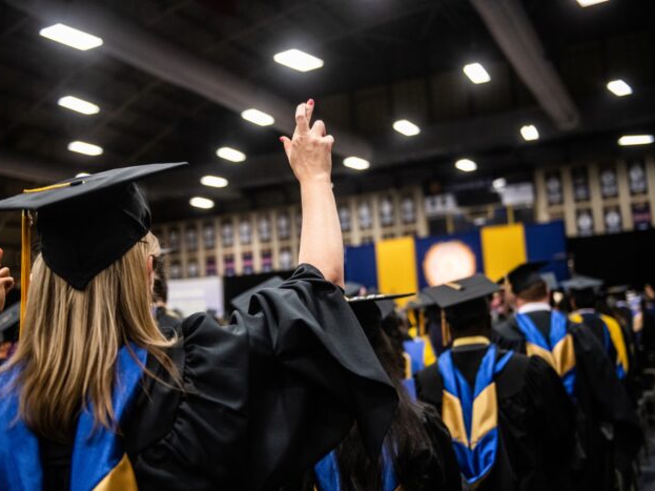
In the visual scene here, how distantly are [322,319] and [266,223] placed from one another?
60.4 ft

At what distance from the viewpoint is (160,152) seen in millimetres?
18050

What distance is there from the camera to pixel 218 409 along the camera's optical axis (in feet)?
3.62

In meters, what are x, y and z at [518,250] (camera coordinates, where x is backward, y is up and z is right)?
(-13.04, -0.11, 3.97)

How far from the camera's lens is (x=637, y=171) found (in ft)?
49.6

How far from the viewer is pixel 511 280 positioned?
15.3ft

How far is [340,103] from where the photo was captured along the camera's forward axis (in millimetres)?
17410

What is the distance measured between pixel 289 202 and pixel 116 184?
58.4 ft

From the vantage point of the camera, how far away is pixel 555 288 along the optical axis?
302 inches

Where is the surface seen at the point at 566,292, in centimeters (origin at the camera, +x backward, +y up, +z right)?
(-762, -57, 290)

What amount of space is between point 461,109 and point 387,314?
1310 centimetres

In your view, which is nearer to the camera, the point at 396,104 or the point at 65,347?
the point at 65,347

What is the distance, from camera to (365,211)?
18011mm

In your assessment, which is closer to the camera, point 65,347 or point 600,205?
point 65,347

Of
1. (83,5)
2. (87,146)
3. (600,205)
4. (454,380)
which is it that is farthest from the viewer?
(600,205)

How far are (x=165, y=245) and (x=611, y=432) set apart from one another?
18.2m

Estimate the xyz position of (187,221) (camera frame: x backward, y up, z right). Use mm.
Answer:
(-21020, 813, -4705)

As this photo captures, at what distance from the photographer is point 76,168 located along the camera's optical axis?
1558cm

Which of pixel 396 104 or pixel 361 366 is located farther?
pixel 396 104

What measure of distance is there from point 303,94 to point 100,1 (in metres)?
9.04

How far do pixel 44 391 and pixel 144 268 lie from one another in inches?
11.4

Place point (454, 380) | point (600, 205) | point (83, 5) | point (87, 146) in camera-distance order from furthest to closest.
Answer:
point (600, 205), point (87, 146), point (83, 5), point (454, 380)

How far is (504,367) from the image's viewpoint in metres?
3.03
